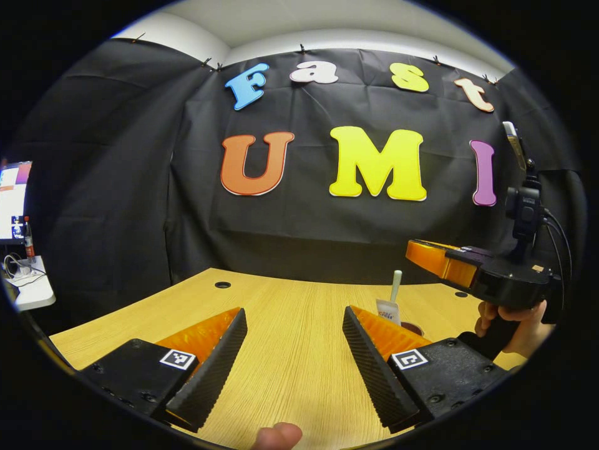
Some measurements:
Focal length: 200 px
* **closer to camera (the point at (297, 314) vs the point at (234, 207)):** The point at (297, 314)
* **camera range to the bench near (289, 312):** 43.0 cm
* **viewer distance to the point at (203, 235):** 73.1 cm
